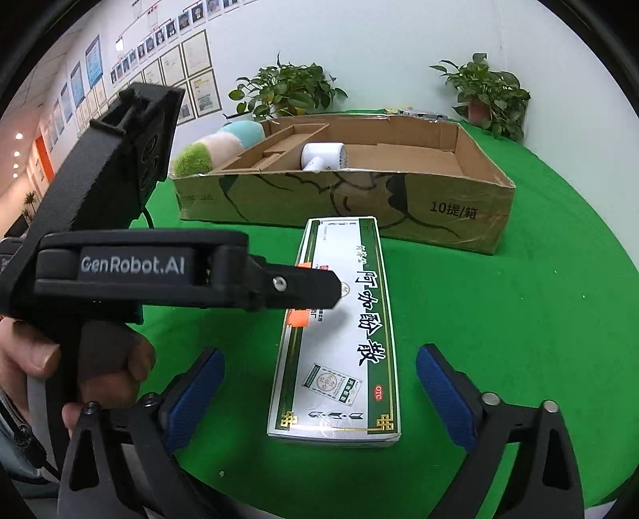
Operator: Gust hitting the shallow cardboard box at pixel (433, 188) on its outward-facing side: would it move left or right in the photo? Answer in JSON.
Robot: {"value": "left"}
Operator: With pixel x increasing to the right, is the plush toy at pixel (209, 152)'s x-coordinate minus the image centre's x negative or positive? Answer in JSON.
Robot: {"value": "negative"}
